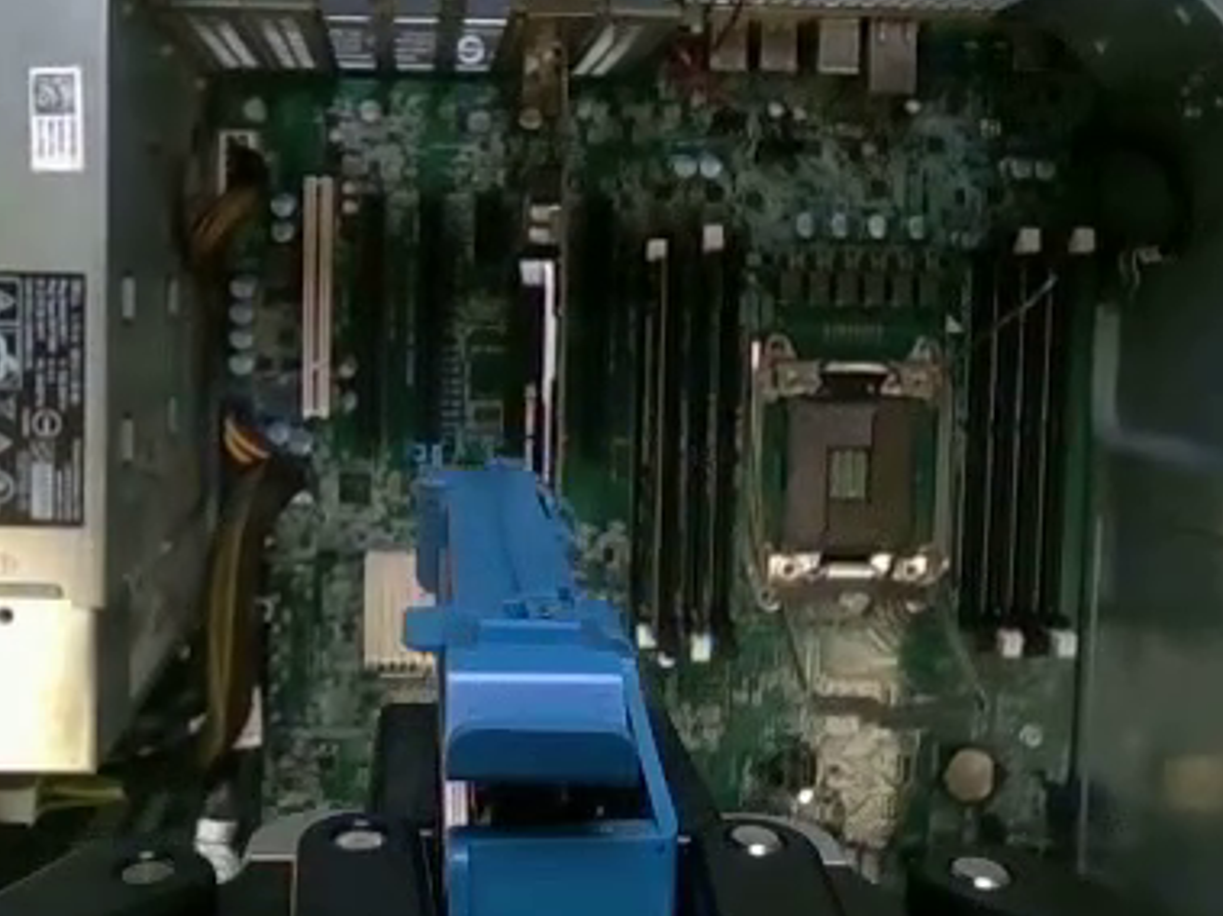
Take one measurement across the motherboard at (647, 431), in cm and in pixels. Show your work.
Real span ≈ 31.8 cm
Edges: (224, 417), (1082, 446)
Apparent span = √((1082 - 224)² + (446 - 417)²) = 858 px
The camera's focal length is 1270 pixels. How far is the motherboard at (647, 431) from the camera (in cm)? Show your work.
Depth = focal length · real span / apparent span = 1270 · 31.8 / 858 = 47.1 cm
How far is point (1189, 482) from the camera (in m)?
0.415
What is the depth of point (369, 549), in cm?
47.5
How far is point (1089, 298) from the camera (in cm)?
47.1
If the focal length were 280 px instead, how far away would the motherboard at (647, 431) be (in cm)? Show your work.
Depth = focal length · real span / apparent span = 280 · 31.8 / 858 = 10.4 cm
